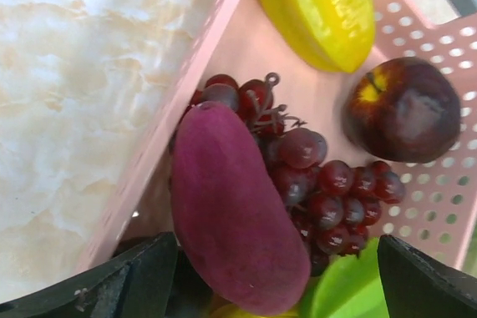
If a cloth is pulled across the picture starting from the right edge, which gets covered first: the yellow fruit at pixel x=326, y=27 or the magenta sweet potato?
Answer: the yellow fruit
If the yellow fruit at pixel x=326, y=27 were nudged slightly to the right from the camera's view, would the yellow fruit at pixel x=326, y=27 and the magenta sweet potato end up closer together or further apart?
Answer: further apart
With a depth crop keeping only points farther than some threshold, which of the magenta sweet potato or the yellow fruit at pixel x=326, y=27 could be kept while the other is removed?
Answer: the yellow fruit
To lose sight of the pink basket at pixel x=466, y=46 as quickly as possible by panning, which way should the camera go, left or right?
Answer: left
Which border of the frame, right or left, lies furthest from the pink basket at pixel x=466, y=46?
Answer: left
